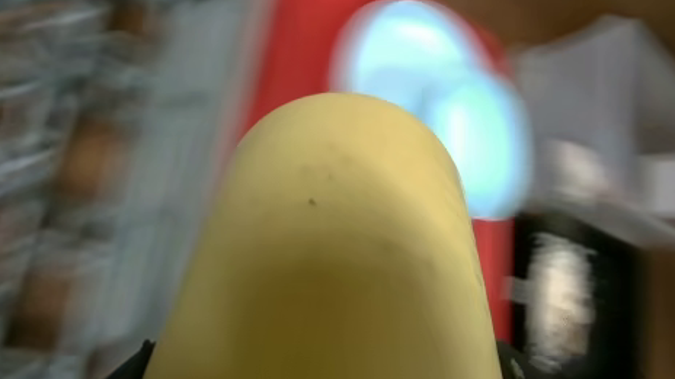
How far off is the spot at pixel (403, 221) from whoever took this picture in centimeters?
8.3
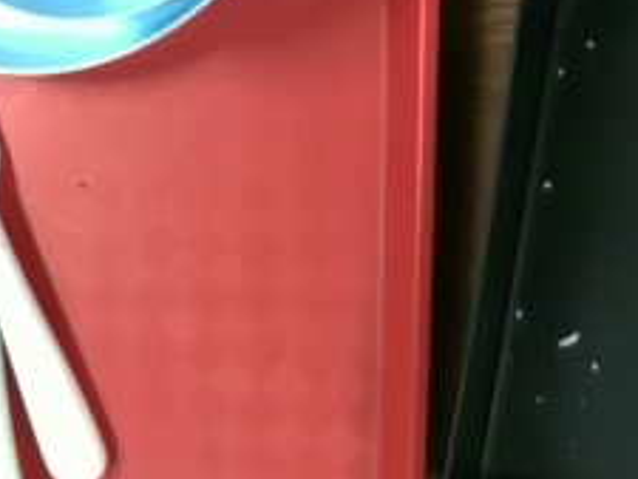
How far off is the spot at pixel (628, 151) from whoever took this picture in centimeters?
26.9
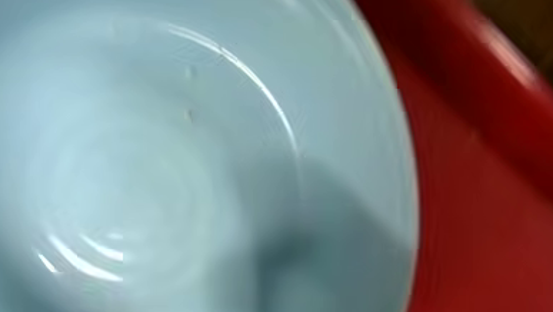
How far off is the spot at pixel (66, 128) from whoever took this picture in centimeters?
12.4
